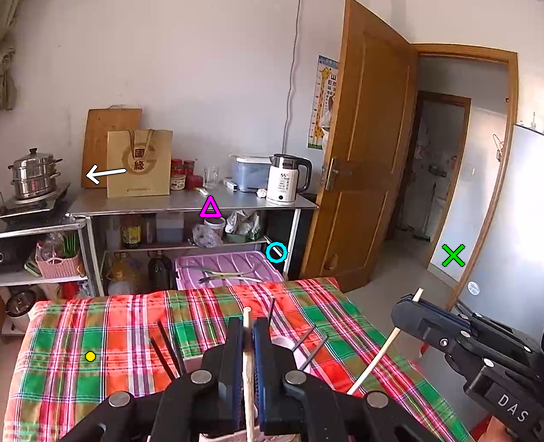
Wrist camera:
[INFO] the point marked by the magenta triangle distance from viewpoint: 116 centimetres
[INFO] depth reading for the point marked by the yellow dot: 34 centimetres
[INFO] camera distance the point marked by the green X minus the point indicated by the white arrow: 122 centimetres
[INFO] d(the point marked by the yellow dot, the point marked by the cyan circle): 126 centimetres
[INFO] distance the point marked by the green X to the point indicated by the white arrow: 324 centimetres
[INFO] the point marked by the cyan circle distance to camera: 155 centimetres
